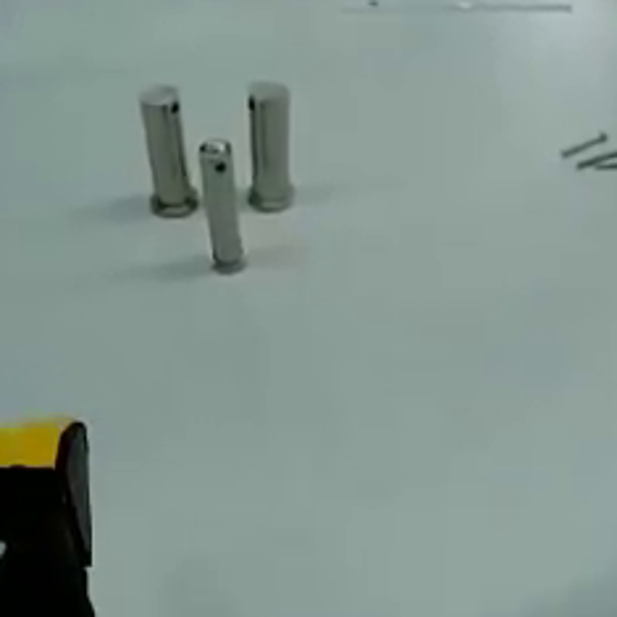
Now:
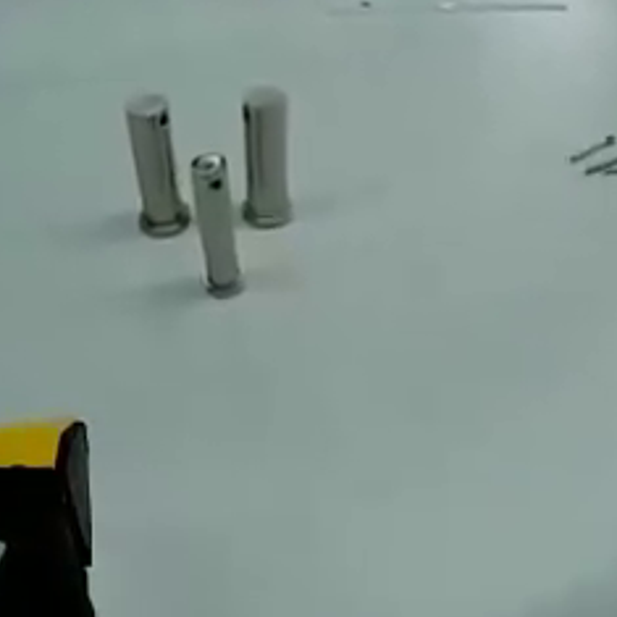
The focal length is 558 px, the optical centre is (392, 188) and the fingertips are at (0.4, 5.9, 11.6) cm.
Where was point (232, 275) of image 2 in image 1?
[236, 256]
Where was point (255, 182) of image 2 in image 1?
[260, 169]
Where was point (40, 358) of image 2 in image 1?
[54, 333]
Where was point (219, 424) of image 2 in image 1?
[219, 394]
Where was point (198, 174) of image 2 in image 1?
[204, 159]
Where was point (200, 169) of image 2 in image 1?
[207, 153]
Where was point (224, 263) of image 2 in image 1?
[228, 245]
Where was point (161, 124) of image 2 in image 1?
[172, 113]
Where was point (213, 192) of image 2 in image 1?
[218, 176]
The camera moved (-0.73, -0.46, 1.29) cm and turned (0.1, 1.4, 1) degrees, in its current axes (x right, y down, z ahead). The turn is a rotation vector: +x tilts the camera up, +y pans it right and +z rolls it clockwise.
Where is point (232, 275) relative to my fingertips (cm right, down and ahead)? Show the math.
Same point in image 1: (236, 256)
Lens distortion: too large to triangulate
Estimated depth ≈ 22.5 cm
Right of the camera ≈ -6.7 cm
Down from the camera ≈ 3.7 cm
From the fingertips = (right, down, depth) − fingertips = (-6.7, 3.7, 22.5) − (0.4, 5.9, 11.6) = (-7.1, -2.2, 10.9) cm
Between the fingers? no
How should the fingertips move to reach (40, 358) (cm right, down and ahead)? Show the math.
Same point in image 1: (54, 333)
Lens distortion: too large to triangulate
Estimated depth ≈ 18.4 cm
Right of the camera ≈ -14.1 cm
Down from the camera ≈ 6.8 cm
From the fingertips = (right, down, depth) − fingertips = (-14.1, 6.8, 18.4) − (0.4, 5.9, 11.6) = (-14.5, 0.9, 6.8) cm
Between the fingers? no
